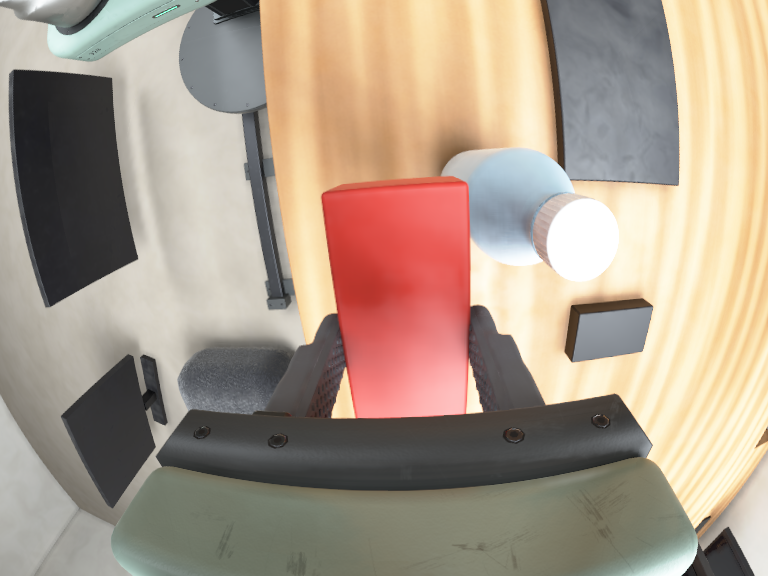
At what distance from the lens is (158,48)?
87.9 centimetres

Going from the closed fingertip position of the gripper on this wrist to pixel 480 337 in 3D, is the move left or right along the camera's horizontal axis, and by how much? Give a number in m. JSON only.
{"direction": "right", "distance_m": 0.026}

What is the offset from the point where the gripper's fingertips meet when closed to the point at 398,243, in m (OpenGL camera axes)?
(-0.005, 0.036, 0.033)

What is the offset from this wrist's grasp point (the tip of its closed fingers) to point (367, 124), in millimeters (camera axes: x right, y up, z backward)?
(-26, 177, -148)

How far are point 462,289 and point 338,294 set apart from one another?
49 millimetres

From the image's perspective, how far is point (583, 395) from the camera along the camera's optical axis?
41.0cm

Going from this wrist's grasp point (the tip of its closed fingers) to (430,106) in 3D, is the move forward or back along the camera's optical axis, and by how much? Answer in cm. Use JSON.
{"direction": "forward", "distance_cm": 13.7}

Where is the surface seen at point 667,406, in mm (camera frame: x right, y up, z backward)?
(466, -195, -415)

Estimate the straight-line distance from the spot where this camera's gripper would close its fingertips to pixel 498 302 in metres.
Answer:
0.24

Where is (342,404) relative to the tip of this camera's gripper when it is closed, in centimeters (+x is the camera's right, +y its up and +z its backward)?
(-6.5, -13.3, -27.3)

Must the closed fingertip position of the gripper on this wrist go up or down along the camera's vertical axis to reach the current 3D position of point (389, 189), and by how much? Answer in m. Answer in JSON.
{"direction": "up", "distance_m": 0.055}

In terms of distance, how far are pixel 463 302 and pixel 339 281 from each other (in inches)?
1.97

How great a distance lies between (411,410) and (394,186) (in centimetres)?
10.2

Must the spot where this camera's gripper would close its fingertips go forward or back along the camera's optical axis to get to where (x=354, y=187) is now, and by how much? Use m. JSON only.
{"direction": "back", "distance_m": 0.033}

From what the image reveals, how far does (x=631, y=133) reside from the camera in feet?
0.89

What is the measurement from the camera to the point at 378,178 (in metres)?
0.33

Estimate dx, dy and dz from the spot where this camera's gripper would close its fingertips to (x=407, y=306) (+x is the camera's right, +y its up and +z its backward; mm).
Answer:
(-1, 12, 24)

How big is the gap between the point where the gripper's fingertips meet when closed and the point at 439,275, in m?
0.04

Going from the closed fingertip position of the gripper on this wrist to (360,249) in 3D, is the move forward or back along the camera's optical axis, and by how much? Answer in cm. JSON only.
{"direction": "back", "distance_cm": 3.1}

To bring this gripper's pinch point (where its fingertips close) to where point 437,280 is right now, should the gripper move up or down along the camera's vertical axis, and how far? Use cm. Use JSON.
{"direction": "up", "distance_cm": 2.2}
